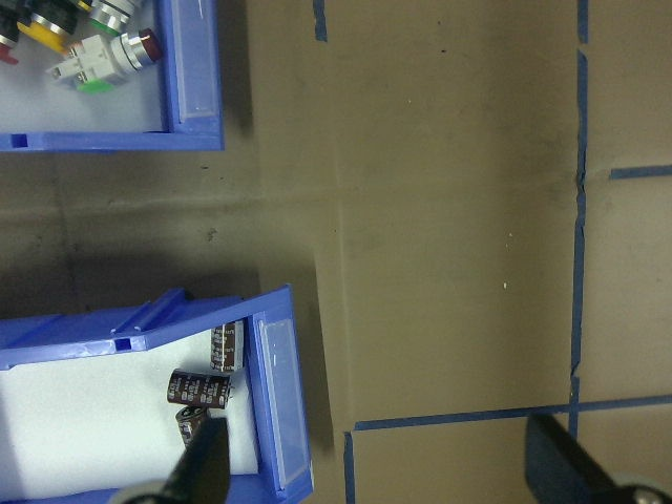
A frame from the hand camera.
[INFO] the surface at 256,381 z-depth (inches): 17
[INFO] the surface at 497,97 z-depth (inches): 18
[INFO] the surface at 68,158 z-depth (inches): 17
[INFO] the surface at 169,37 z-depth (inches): 14
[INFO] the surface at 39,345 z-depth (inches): 13
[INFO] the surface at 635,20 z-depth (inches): 17
